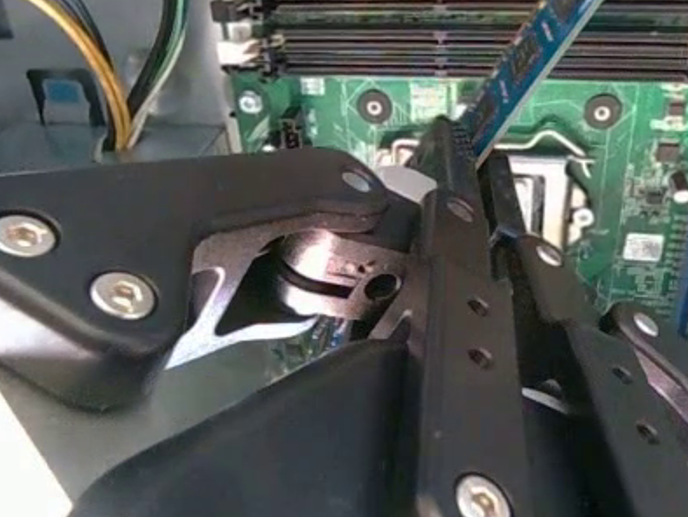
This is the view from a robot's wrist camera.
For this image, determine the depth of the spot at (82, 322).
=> The camera is 7.2 centimetres from the spot at (82, 322).
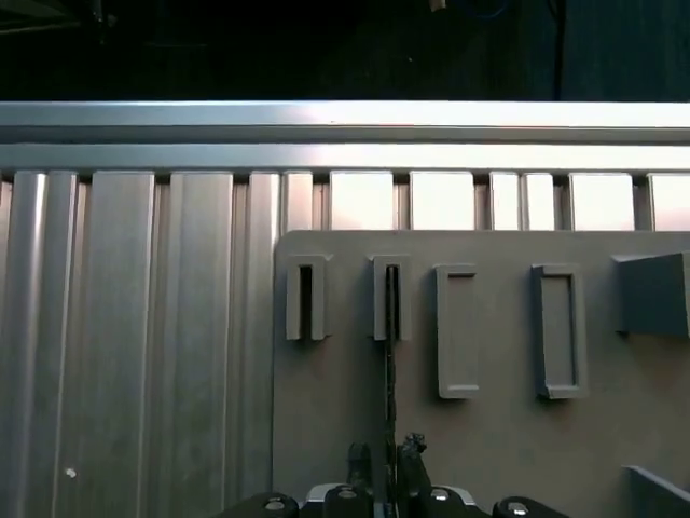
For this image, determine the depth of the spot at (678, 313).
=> The camera is 16.4 centimetres from the spot at (678, 313).
